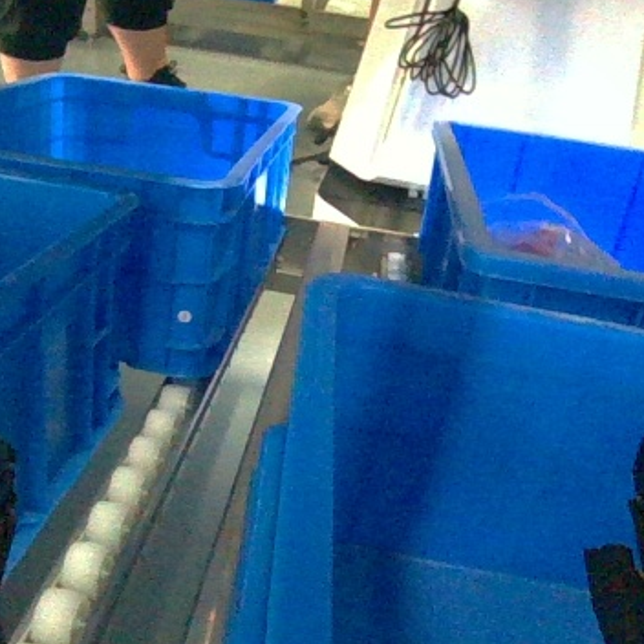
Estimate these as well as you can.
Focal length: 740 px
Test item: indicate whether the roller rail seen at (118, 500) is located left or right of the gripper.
Left
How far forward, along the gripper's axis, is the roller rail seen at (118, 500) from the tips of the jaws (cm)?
27.0 cm
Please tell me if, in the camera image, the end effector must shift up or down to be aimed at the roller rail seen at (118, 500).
Down
